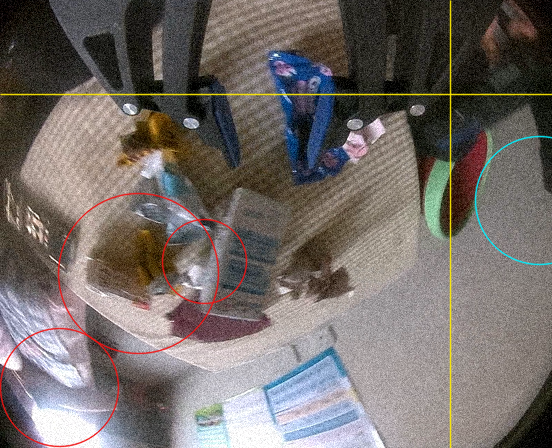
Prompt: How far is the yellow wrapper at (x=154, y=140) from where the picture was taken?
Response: 130 millimeters.

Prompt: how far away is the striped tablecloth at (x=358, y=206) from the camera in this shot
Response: 253 millimeters.

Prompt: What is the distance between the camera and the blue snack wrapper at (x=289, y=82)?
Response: 140 millimeters.

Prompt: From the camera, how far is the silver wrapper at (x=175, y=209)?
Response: 156 millimeters.

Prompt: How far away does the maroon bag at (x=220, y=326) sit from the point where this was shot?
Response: 238 millimeters.

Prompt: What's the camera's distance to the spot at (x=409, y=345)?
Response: 407 millimeters.

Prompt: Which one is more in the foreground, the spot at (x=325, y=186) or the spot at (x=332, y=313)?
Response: The spot at (x=325, y=186).

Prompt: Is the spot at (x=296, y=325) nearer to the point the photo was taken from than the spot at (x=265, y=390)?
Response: Yep.

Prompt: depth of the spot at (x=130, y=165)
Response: 162 millimeters.

